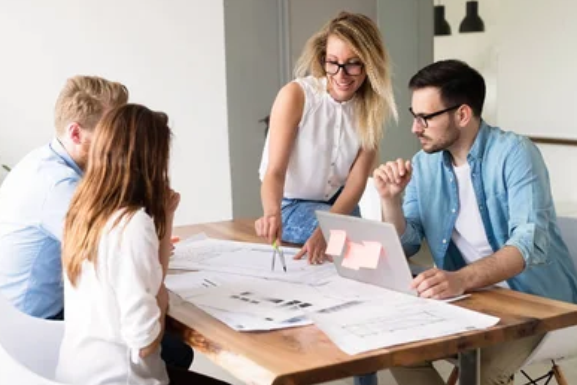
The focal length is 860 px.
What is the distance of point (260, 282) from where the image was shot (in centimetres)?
220

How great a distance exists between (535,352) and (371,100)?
3.09ft

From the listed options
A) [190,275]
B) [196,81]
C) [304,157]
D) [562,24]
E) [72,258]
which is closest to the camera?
[72,258]

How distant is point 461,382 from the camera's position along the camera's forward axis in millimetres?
1959

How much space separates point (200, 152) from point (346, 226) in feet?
7.49

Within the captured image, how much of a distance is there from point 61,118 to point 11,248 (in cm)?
38

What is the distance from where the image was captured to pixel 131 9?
13.4ft

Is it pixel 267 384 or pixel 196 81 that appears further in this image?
pixel 196 81

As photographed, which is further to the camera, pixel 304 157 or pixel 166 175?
pixel 304 157

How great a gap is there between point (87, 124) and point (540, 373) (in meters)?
2.33

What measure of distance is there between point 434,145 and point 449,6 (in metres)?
3.62

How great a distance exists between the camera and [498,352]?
2257 mm

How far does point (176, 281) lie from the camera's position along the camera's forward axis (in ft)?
7.44

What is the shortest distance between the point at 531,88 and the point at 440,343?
14.5 ft

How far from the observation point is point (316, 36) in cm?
278

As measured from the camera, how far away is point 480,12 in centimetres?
573

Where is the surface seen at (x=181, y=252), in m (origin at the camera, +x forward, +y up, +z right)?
(2.61, -0.19, -0.33)

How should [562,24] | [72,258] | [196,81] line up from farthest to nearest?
[562,24], [196,81], [72,258]

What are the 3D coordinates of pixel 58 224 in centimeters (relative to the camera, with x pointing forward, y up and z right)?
(223, -8, -60)

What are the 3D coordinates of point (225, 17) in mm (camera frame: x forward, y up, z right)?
(5875, 1194, -428)

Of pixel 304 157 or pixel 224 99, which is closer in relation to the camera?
pixel 304 157

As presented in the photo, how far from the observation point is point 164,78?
420 centimetres

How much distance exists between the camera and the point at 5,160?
388 centimetres
